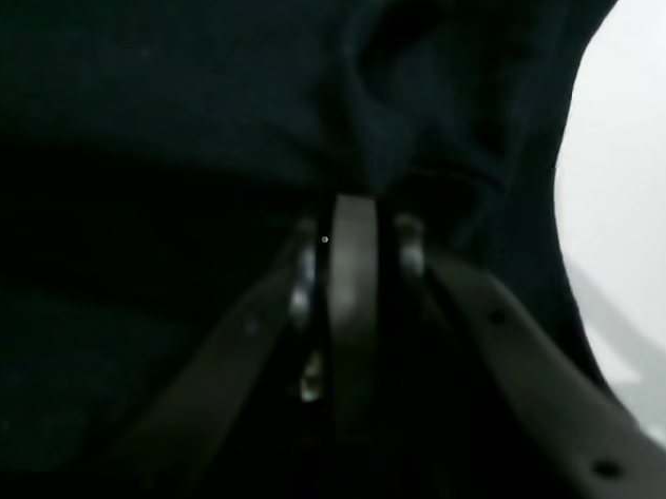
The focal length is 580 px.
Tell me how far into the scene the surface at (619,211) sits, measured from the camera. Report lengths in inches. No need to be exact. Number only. 6
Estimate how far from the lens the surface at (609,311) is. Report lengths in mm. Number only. 154
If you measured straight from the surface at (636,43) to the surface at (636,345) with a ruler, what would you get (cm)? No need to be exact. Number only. 9
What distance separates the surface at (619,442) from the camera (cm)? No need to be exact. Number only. 6
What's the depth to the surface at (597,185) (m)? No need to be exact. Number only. 0.16
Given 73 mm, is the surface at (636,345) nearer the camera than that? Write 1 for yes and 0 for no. 0
